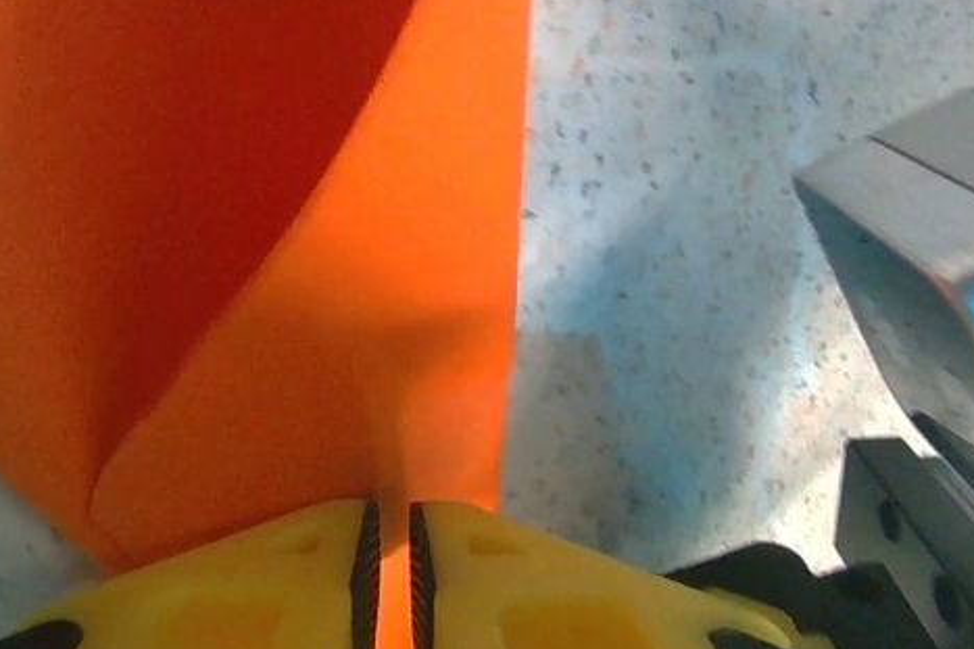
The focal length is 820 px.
**Lateral offset, tool tip to the orange paper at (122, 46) in inches? Round it. Reply in plain English.**
Measured sideways from the fingers, the position of the orange paper is 1 inch to the left.

**Depth reading at the orange paper in inches? Round it. Reply in plain English.**
The estimated depth of the orange paper from the camera is 3 inches.

**Give the up/down error between the gripper's forward axis and the orange paper, measured in the wrist camera view. Measure in inches. Round it. Reply in plain English.**
In the gripper frame, the vertical correction needed to align with the orange paper is 2 inches up.

